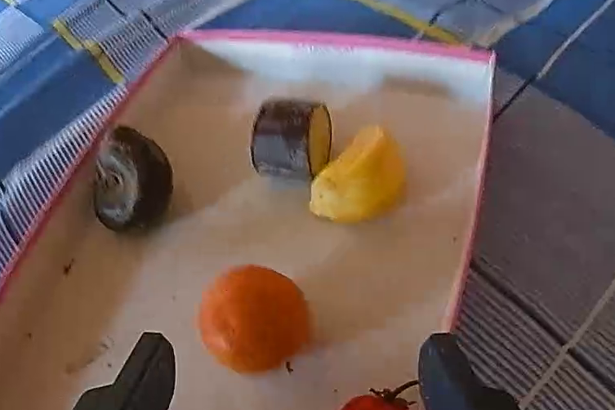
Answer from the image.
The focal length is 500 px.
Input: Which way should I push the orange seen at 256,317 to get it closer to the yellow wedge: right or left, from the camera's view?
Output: right
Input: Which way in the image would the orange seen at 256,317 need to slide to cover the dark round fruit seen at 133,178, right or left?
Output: left
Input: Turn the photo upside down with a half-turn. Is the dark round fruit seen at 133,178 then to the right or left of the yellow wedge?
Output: right
